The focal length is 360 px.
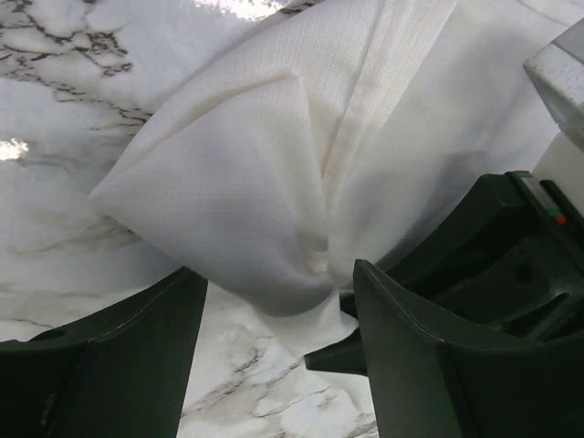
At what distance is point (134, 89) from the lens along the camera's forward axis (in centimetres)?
10.9

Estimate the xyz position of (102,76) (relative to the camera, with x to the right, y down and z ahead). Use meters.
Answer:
(-0.056, -0.043, 0.103)

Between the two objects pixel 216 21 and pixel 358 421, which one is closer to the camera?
pixel 216 21

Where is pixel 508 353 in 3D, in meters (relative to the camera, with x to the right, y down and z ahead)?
(0.026, 0.016, 0.042)

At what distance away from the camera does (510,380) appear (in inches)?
1.84

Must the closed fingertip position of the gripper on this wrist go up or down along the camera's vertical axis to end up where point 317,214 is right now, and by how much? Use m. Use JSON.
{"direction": "up", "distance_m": 0.022}

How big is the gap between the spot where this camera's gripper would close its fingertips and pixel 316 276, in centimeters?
2.4

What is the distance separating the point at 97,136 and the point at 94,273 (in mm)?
53

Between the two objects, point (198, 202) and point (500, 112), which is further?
point (500, 112)

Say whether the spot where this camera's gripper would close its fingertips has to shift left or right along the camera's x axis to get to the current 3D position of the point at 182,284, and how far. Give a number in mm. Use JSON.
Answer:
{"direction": "left", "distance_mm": 31}

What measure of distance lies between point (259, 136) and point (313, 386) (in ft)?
0.612

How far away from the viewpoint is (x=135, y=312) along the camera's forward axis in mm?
90

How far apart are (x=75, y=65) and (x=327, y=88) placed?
79 millimetres

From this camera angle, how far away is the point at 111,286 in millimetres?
139

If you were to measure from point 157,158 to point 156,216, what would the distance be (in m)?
0.019

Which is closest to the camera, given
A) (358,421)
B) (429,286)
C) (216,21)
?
(216,21)

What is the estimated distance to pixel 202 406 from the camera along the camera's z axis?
0.202 m

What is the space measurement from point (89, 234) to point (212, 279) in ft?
0.151

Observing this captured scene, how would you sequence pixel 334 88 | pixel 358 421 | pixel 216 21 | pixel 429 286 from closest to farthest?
pixel 216 21
pixel 334 88
pixel 429 286
pixel 358 421

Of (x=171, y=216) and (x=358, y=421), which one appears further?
(x=358, y=421)

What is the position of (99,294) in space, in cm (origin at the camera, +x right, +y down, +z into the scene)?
(-7.7, 2.8, 13.9)

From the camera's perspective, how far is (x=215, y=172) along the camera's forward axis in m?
0.117

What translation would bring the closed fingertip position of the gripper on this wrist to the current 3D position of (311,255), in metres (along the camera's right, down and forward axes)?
(0.014, -0.003, 0.019)

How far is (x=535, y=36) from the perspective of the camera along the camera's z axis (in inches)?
6.52

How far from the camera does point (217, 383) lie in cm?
19.8

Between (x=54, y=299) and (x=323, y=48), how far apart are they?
13.3cm

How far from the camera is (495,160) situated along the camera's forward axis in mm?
196
